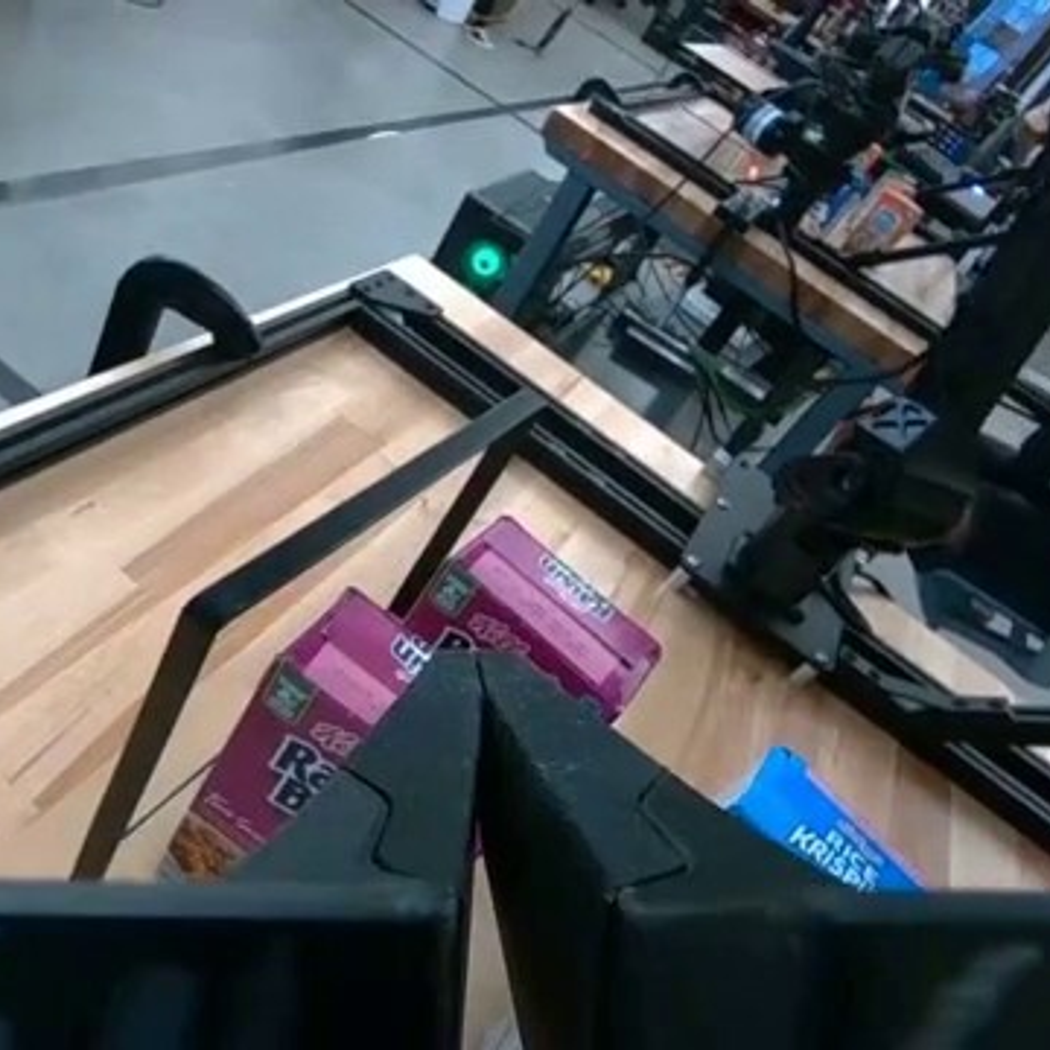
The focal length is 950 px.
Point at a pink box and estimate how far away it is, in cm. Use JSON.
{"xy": [511, 602], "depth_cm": 30.8}
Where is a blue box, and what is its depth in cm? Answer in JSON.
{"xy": [783, 803], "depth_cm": 29.4}
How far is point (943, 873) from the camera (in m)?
0.58
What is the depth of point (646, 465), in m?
0.78
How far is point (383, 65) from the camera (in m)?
4.49
